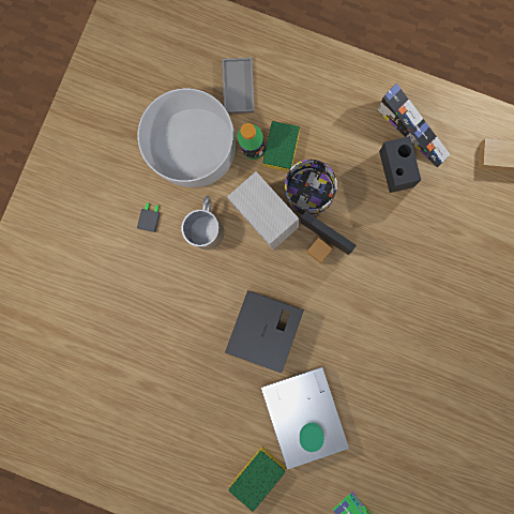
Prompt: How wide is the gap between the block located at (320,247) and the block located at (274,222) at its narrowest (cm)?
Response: 5.0

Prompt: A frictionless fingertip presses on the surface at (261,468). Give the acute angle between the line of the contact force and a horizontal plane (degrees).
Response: 90

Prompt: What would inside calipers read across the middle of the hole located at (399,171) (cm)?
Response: 1.7

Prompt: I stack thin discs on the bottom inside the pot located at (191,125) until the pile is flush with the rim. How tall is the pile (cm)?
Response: 8.9

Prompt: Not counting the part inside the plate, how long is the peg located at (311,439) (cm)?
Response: 3.1

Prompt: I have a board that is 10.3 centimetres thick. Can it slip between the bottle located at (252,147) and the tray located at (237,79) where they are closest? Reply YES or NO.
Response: NO

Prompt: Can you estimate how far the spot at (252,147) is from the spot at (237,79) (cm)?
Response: 20.7

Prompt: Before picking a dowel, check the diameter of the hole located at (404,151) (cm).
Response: 2.8

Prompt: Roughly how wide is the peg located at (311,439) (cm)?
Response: 5.1

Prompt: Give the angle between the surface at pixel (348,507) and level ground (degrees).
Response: 18

